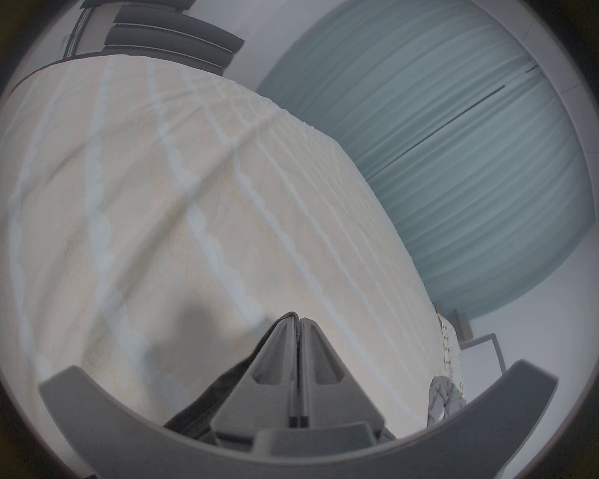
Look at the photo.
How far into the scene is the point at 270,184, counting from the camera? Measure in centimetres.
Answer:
The point at 270,184 sits about 20.8 centimetres away.
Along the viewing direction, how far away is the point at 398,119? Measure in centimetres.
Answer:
Estimated at 93.7 centimetres.
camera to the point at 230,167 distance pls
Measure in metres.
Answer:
Depth: 0.166 metres.
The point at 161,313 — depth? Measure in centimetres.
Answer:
Roughly 7.2 centimetres.
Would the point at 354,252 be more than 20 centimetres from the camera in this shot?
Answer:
yes
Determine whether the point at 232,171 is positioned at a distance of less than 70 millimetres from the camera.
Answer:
no
